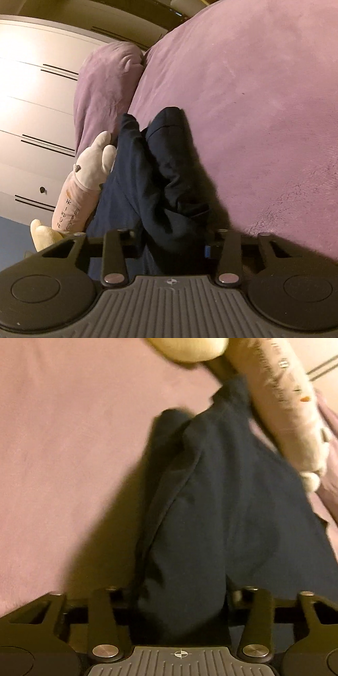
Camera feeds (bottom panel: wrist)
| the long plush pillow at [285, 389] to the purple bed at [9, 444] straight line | 51.1 centimetres |
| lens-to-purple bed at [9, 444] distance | 14.6 centimetres |
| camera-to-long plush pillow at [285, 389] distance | 45.6 centimetres |
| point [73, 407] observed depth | 19.9 centimetres |
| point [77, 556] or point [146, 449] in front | point [77, 556] |
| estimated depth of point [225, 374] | 49.8 centimetres |
